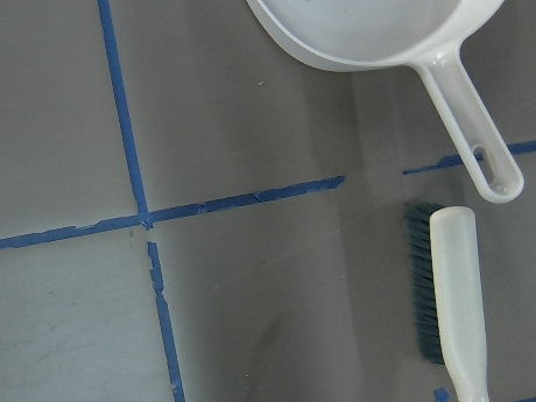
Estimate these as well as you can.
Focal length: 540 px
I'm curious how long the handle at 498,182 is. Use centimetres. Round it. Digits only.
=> 13
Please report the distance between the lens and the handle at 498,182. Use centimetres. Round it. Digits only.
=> 41
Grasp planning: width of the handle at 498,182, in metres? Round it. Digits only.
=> 0.03
